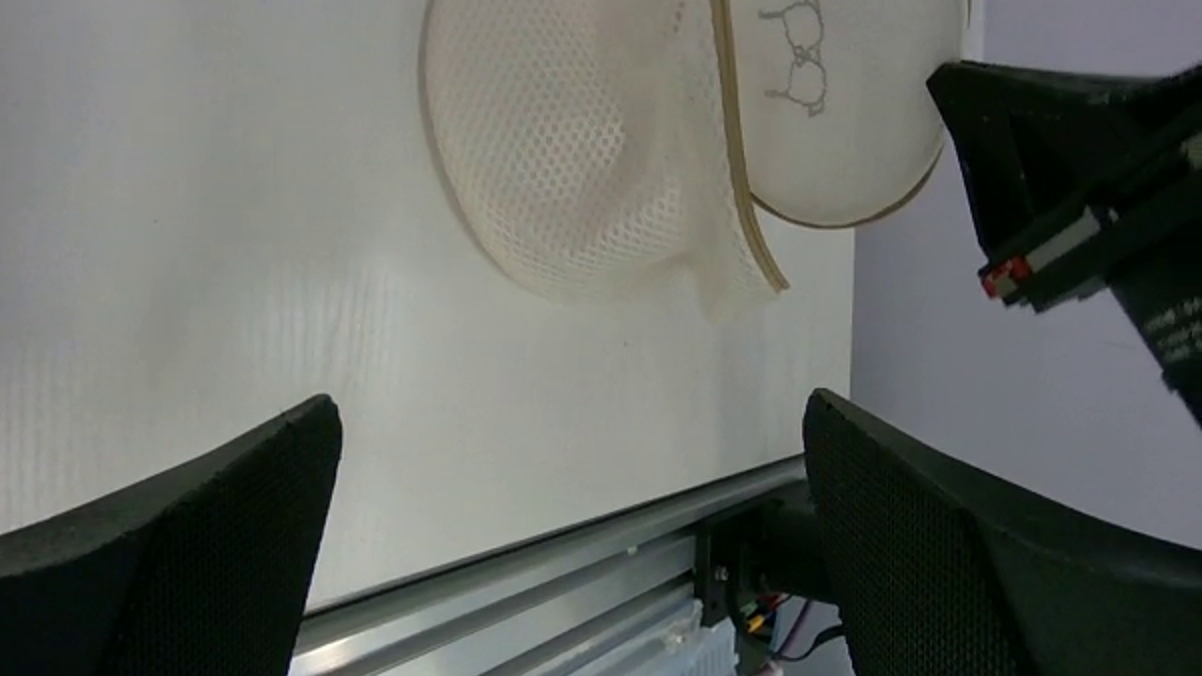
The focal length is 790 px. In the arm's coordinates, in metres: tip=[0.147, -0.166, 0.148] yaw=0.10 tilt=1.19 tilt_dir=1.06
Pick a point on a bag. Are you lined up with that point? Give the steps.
Bag: at (563, 129)
Going straight down, the gripper lands at: (174, 372)
Offset right in the picture ≈ 0.148 m
Offset up in the picture ≈ 0.094 m
Picture right, in the arm's axes = (cos(yaw), sin(yaw)) = (cos(0.10), sin(0.10)) = (0.995, 0.100)
Picture up, in the arm's axes = (-sin(yaw), cos(yaw)) = (-0.100, 0.995)
Move = offset right × picture right + offset up × picture up = 0.148 × (0.995, 0.100) + 0.094 × (-0.100, 0.995) = (0.138, 0.108) m
Goal = tip + move = (0.147, -0.166) + (0.138, 0.108) = (0.285, -0.058) m
Distance to move = √(0.138² + 0.108²) = 0.175 m
Lined up (within 0.02 m)? 0.175 ≥ 0.02, so no
